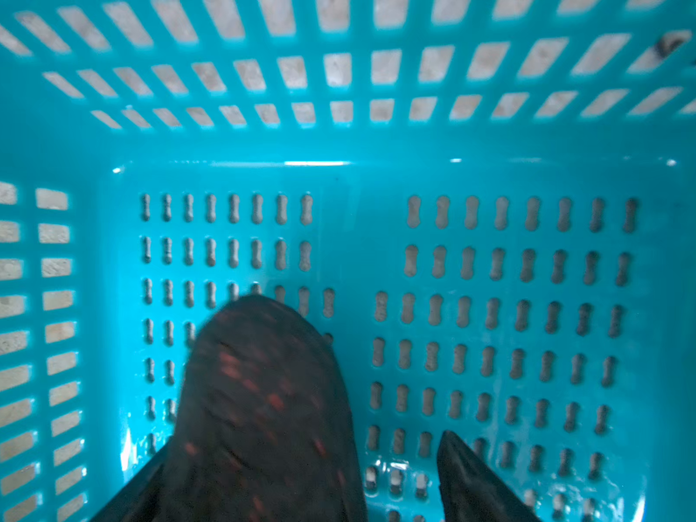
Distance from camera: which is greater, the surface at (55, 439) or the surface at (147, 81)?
the surface at (55, 439)
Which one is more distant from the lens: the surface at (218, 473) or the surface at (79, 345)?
the surface at (79, 345)
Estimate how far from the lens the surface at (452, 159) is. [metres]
0.109 m
